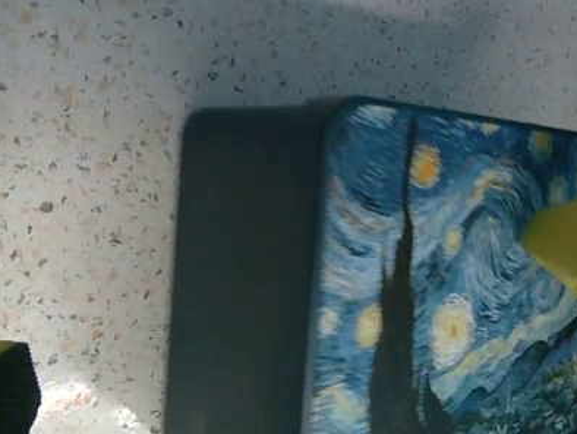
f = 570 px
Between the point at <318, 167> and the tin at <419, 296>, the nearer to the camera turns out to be the point at <318, 167>.
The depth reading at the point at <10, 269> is seventeen centimetres.
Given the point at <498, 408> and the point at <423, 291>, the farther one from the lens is the point at <498, 408>.
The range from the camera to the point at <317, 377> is fourteen centimetres.
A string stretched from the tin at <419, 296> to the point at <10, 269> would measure twelve centimetres.
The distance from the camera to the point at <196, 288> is eighteen centimetres.
